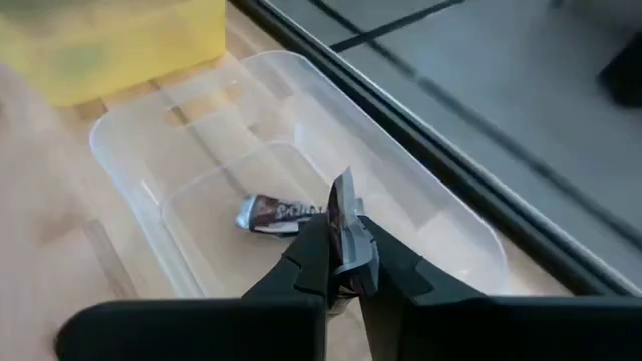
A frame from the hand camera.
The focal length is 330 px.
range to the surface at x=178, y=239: 0.23 m
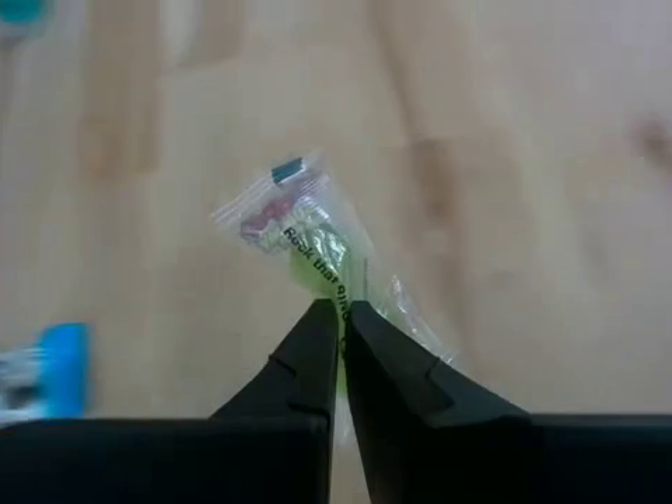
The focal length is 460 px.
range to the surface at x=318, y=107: 0.18 m
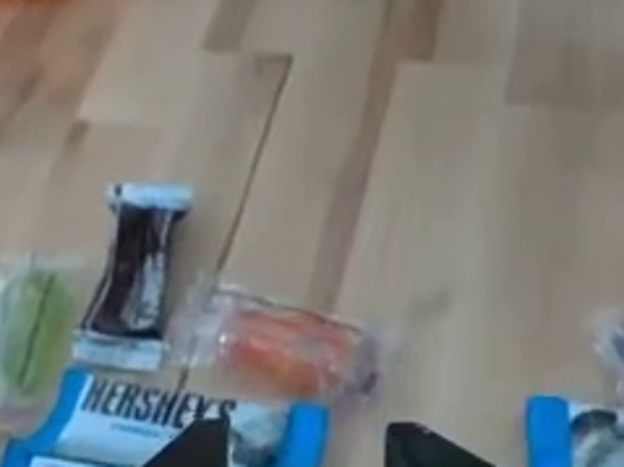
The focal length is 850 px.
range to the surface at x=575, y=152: 0.32 m
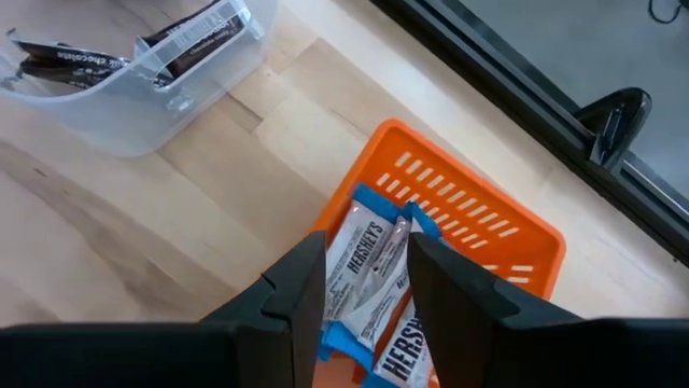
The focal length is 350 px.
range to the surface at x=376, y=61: 0.25 m
